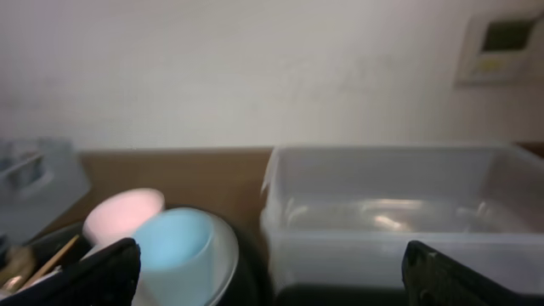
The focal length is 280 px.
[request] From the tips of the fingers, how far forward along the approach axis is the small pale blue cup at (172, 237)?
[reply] 5.9 in
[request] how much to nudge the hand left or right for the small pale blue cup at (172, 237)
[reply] left by 4.0 in
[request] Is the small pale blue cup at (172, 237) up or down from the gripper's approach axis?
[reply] down
